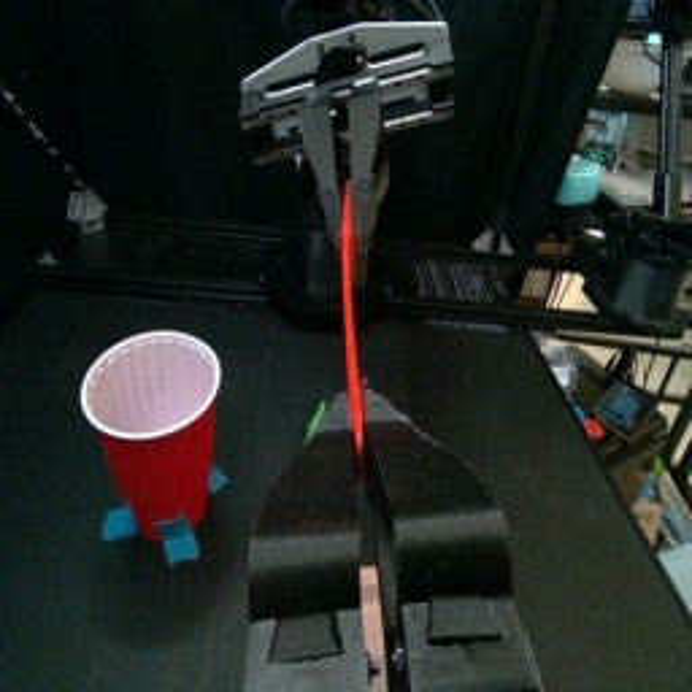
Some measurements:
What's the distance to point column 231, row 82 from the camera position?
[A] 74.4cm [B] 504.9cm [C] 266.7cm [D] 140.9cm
A

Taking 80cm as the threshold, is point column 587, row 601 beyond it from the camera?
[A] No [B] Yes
A

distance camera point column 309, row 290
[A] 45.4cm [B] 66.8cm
B

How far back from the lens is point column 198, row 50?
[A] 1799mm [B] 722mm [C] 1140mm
B

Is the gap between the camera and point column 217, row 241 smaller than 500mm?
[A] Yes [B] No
B

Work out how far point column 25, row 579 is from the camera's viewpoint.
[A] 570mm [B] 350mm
B

